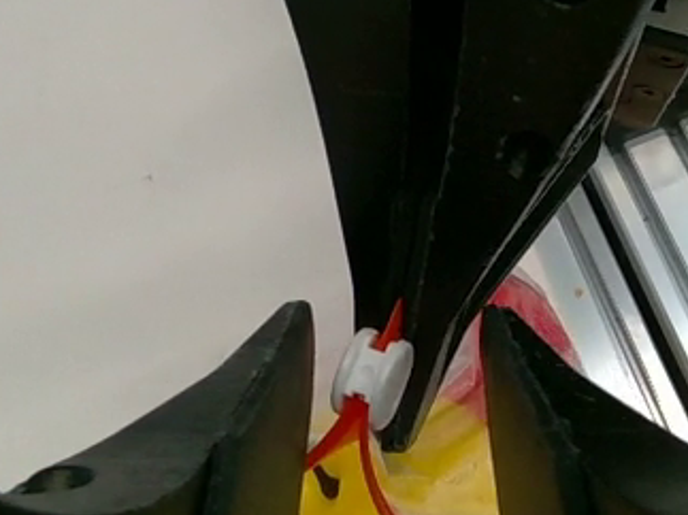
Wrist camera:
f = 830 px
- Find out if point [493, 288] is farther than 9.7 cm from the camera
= yes
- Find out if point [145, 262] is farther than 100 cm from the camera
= no
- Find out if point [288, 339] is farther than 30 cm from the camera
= no
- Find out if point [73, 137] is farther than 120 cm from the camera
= no
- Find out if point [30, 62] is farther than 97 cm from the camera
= no
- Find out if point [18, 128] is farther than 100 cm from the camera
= no
